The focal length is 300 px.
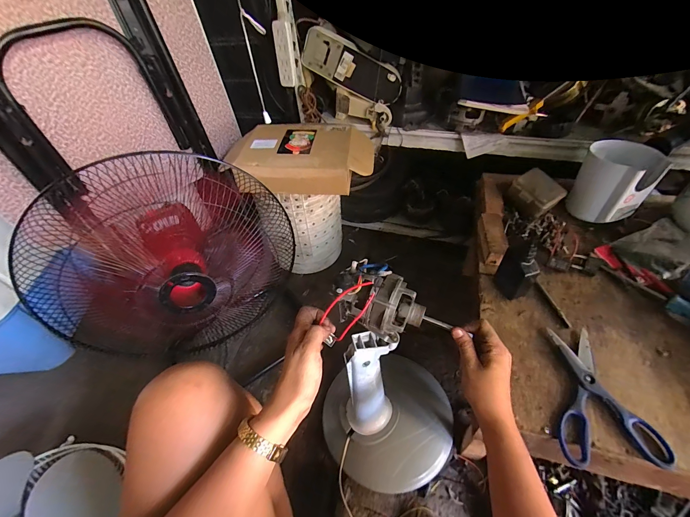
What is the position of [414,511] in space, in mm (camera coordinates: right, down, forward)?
(141, 515, 611)

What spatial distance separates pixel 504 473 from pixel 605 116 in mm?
860

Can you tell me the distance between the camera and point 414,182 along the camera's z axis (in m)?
1.10

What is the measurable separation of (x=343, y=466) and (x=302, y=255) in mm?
554

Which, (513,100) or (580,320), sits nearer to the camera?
(580,320)

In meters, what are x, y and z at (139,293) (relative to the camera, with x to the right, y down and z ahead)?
(-0.336, 0.058, 0.492)

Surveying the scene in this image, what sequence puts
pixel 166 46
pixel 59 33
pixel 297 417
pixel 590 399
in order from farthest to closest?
pixel 166 46 > pixel 59 33 > pixel 590 399 > pixel 297 417

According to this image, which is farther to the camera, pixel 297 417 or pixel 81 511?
pixel 81 511

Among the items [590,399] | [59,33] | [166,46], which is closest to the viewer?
[590,399]

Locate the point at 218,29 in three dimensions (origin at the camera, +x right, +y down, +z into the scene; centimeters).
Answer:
(-32.9, -59.4, 78.1)

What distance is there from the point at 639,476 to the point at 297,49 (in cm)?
105.1

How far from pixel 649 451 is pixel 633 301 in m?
0.27

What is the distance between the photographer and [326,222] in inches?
34.80

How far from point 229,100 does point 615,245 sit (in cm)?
102.4

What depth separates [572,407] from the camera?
1.377 ft

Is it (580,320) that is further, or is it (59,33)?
(59,33)

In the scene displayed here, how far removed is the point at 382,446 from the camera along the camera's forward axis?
0.64 metres

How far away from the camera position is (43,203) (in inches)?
16.99

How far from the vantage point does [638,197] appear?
59.2 cm

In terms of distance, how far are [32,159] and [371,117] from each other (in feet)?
2.52

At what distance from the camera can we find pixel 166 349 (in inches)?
35.73

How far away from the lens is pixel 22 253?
1.496ft

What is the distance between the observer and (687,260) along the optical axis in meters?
0.55
